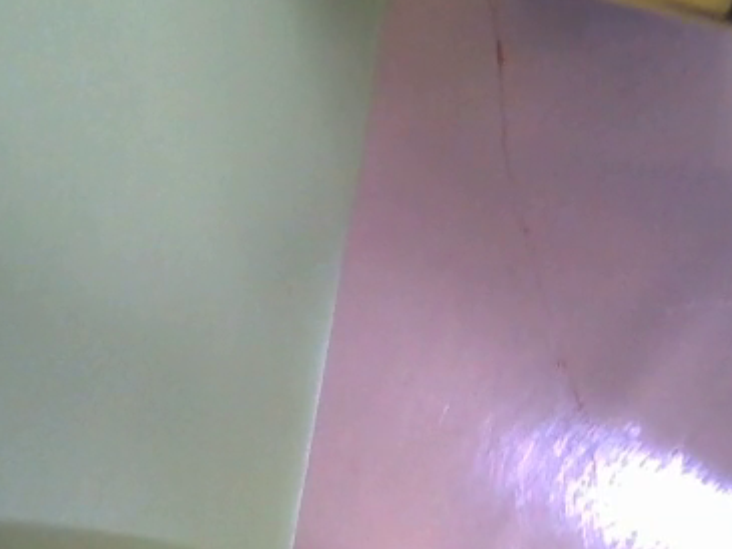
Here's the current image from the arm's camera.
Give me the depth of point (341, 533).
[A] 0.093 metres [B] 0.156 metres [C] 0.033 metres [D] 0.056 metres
A
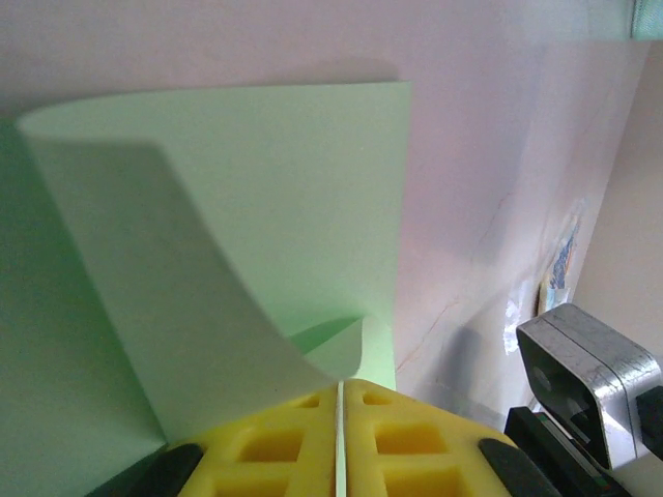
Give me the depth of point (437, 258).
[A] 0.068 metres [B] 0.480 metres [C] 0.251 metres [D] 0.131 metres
D
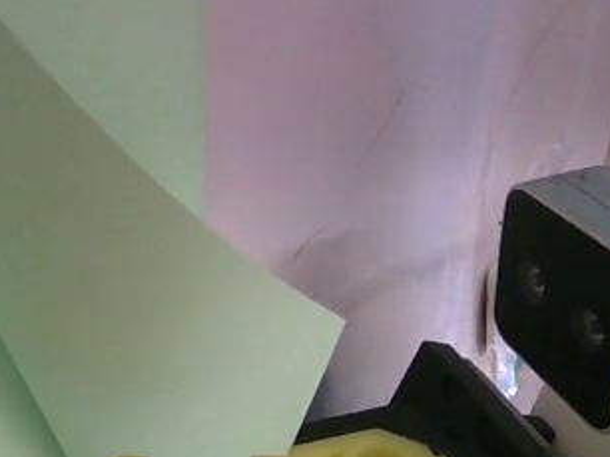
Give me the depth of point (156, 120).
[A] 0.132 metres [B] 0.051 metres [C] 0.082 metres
A
